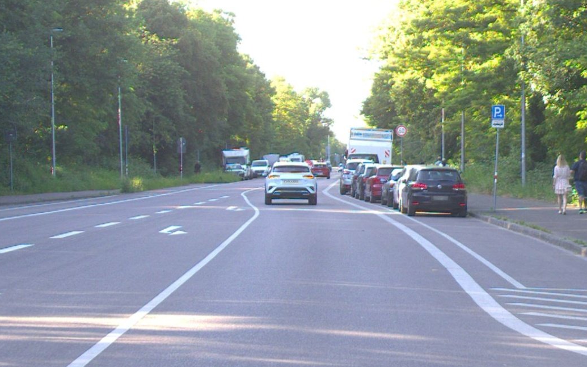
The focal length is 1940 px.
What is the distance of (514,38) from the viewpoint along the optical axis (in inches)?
2996

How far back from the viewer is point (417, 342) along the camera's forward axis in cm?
1641

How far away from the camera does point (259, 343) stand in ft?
52.5

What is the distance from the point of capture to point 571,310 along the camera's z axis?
21.1m

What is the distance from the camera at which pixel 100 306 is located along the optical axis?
65.5 feet

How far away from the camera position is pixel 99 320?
18355 mm

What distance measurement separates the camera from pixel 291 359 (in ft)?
48.9

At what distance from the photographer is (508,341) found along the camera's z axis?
17.0m

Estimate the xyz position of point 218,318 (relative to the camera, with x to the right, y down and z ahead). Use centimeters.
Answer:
(-71, 128, 1852)

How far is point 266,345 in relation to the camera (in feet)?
52.1
